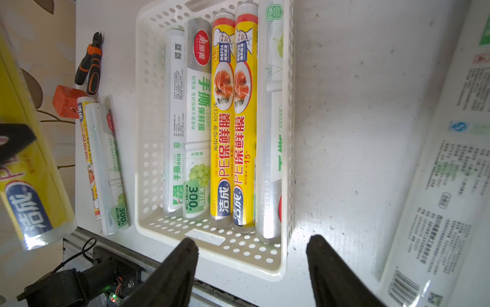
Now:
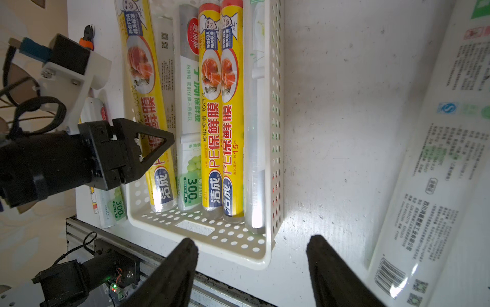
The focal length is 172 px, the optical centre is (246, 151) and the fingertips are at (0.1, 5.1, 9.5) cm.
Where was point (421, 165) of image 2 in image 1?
[434, 180]
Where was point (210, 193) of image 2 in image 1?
[218, 201]
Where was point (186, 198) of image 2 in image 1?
[187, 205]
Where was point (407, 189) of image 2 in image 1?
[420, 203]
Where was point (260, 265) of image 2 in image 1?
[276, 277]
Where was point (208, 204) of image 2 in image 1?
[216, 213]
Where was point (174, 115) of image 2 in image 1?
[184, 124]
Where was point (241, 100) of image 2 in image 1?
[254, 111]
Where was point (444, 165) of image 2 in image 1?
[457, 181]
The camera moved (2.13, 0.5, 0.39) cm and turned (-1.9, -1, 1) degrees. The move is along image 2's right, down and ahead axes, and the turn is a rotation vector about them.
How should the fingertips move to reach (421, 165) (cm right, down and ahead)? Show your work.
In image 1: (434, 180)
Lens distortion: small
Corrected for the turn = (434, 180) rotated by (1.9, 1, -1) degrees = (440, 171)
Disparity in x = 440 − 421 = 19 px
Pixels from centre = 440 − 246 = 194 px
Depth = (focal length × move right − pixels from centre × move ahead) ÷ disparity = (172 × 2.13 − 194 × 0.39) ÷ 19 = (366.36 − 75.66) ÷ 19 = 290.7 ÷ 19 = 15.3 cm
Right of the camera ≈ 15.7 cm
Down from the camera ≈ 1.1 cm
Offset = (right, down, depth) − fingertips = (15.7, 1.1, 15.3) − (0.1, 5.1, 9.5) = (15.6, -4.0, 5.8) cm
Between the fingers? no
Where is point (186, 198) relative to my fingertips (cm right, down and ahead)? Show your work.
In image 1: (187, 205)
Lens distortion: small
Corrected for the turn = (187, 205) rotated by (1.9, 1, -1) degrees = (192, 199)
Disparity in x = 192 − 186 = 6 px, too small to triangulate
Depth by eye ≈ 28.1 cm
Right of the camera ≈ -9.8 cm
Down from the camera ≈ 7.1 cm
Offset = (right, down, depth) − fingertips = (-9.8, 7.1, 28.1) − (0.1, 5.1, 9.5) = (-9.9, 2.0, 18.6) cm
Between the fingers? no
